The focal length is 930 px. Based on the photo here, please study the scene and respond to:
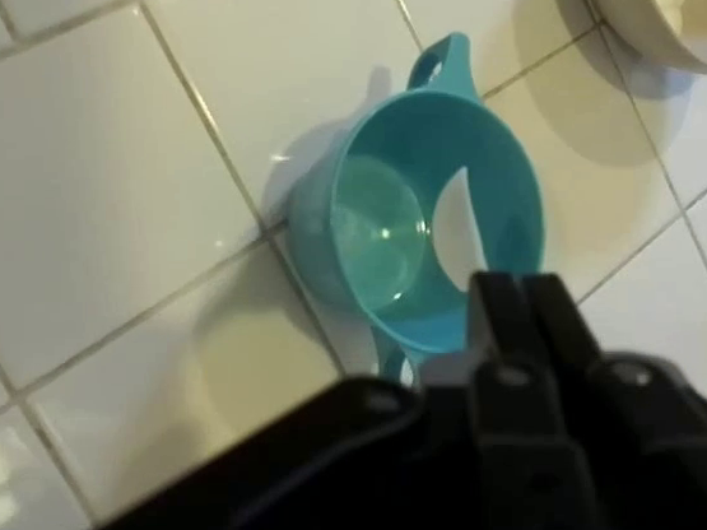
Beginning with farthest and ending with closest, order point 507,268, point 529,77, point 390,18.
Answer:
point 529,77
point 390,18
point 507,268

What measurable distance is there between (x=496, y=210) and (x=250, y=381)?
119 millimetres

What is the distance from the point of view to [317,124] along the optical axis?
385 millimetres

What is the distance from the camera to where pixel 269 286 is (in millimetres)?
369

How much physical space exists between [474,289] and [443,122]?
20.4 centimetres

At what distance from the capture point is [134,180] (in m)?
0.342

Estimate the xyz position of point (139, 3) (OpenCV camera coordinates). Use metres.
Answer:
(-0.080, -0.099, 0.348)

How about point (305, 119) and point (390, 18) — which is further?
point (390, 18)

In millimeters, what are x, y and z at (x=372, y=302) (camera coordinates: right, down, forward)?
(8, 15, 383)

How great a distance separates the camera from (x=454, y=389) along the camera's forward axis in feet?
0.438

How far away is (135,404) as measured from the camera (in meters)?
0.338

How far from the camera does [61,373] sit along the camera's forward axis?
0.325 meters

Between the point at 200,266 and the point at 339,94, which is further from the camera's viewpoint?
the point at 339,94

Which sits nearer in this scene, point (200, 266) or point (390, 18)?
point (200, 266)

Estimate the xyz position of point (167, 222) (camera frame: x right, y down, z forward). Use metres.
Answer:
(-0.070, -0.016, 0.349)

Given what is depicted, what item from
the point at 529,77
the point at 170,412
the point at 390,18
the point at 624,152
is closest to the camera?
the point at 170,412

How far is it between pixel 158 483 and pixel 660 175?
1.006ft

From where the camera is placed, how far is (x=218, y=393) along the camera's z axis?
1.165ft

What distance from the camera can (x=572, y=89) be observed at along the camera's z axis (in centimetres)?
46.4

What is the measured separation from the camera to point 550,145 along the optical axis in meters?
0.454

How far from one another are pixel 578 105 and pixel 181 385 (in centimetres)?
24.6

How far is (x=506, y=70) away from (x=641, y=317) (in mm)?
146

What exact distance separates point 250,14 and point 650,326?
0.260 meters
